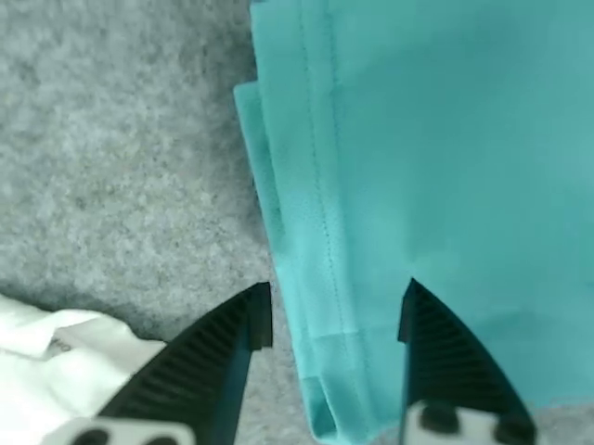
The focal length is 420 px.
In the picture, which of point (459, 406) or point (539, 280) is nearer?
point (459, 406)

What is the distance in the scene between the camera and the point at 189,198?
0.423 feet

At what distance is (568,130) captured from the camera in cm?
12.4

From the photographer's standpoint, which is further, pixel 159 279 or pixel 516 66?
pixel 159 279

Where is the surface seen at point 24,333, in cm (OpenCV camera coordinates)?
(-8.8, 3.5, 13.5)

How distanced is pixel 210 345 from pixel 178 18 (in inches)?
3.22

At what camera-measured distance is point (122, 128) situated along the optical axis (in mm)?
118

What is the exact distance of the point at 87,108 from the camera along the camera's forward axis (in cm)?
11.5

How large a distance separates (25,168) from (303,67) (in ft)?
0.279

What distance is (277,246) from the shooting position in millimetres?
135

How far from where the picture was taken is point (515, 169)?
12.9cm

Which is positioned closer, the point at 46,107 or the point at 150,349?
the point at 46,107

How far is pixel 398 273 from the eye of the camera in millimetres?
139

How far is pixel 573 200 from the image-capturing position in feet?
0.439

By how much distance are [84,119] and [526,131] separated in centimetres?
12.7

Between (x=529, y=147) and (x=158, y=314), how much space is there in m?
0.133

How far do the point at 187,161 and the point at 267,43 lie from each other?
0.041 meters

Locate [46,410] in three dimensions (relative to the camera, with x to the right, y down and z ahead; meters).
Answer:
(-0.077, 0.058, 0.129)

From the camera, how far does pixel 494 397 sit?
0.249 ft

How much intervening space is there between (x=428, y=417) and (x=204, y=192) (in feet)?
0.287

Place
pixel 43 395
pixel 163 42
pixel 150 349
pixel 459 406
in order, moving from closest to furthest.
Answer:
1. pixel 459 406
2. pixel 163 42
3. pixel 43 395
4. pixel 150 349

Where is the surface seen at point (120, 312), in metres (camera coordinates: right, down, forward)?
(-0.062, 0.031, 0.148)

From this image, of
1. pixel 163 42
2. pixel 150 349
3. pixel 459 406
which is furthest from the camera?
pixel 150 349
